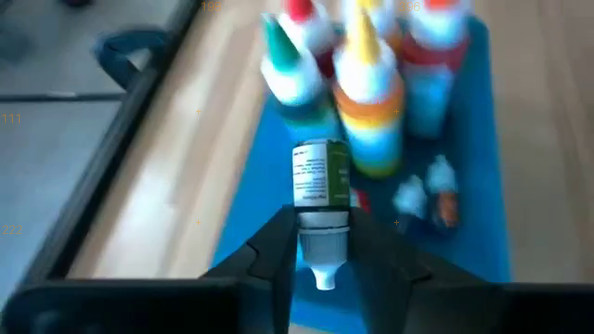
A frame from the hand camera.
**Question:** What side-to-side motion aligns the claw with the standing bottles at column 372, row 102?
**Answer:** Right: 2.6 centimeters.

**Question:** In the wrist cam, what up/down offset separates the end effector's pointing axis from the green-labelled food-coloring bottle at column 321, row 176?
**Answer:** Up: 2.0 centimeters.

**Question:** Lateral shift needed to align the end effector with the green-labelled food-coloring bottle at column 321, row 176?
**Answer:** Left: 0.3 centimeters.

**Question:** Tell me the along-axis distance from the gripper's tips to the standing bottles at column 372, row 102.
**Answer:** 5.5 centimeters.

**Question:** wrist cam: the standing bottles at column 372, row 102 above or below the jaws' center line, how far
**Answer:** Up: 3.6 centimeters.

